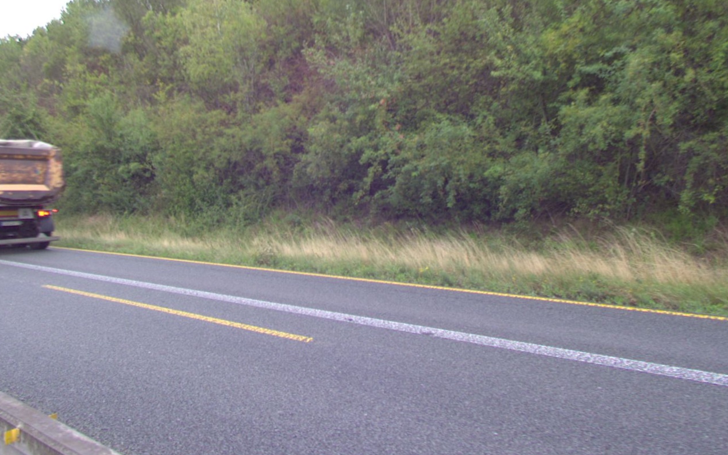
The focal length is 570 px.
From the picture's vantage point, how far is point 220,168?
17.4 metres

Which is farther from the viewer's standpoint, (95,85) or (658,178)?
(95,85)

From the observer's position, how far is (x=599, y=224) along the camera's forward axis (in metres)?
11.9

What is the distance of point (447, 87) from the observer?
15.4 meters

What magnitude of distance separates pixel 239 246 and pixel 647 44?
970cm

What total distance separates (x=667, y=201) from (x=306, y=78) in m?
12.6

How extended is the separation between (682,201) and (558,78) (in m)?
3.29

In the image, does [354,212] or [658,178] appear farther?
[354,212]

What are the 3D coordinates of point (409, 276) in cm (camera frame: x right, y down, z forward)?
(77, 83, 1031)

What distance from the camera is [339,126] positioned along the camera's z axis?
1487cm

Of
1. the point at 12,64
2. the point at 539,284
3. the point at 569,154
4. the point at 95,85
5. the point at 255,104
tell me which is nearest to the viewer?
the point at 539,284

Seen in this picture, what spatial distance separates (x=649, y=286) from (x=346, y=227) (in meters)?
7.69

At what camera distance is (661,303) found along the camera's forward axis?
794 cm

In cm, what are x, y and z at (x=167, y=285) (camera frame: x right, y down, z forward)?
(-333, 97, 946)

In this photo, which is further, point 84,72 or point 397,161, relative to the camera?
point 84,72

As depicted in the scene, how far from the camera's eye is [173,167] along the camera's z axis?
62.3ft

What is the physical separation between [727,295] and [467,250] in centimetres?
440

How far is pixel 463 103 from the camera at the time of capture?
15.7 m

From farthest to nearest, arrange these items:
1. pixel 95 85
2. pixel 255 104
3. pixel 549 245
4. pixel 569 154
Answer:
pixel 95 85, pixel 255 104, pixel 569 154, pixel 549 245

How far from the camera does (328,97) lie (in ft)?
53.6

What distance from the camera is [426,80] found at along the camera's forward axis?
46.5 feet

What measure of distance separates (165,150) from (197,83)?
289cm

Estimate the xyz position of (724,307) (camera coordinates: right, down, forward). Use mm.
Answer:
(4364, 934, 7631)
